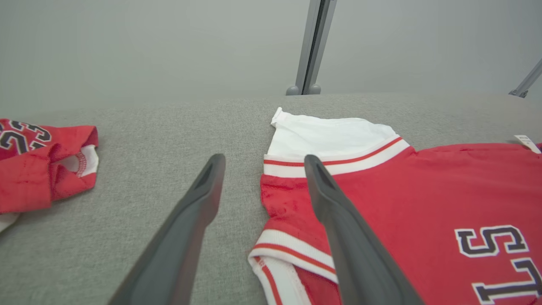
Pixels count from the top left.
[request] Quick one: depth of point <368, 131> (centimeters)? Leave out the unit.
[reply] 24.5
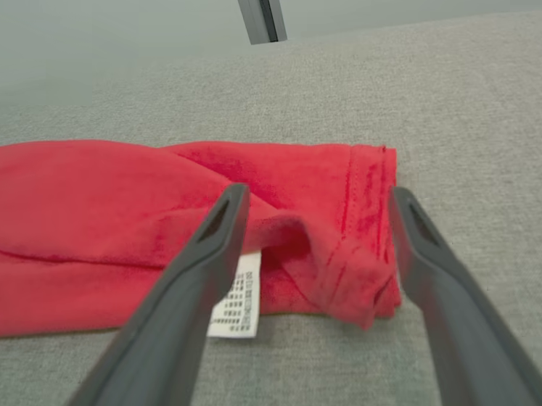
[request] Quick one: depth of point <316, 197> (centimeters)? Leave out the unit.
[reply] 16.6
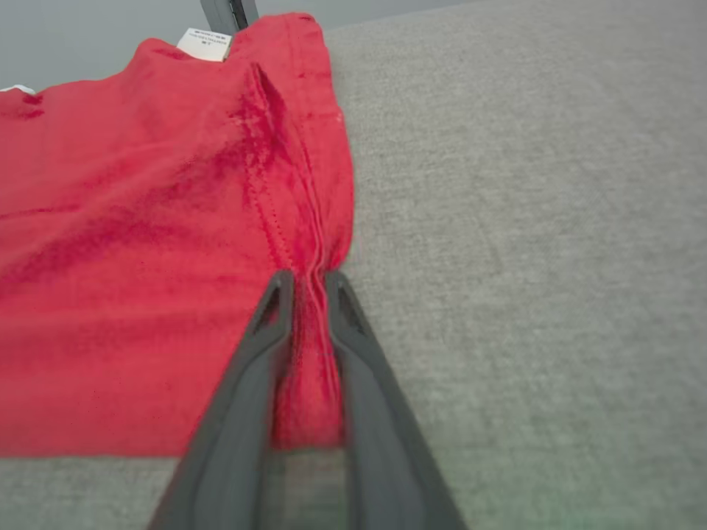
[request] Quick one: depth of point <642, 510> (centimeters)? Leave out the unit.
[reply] 6.9
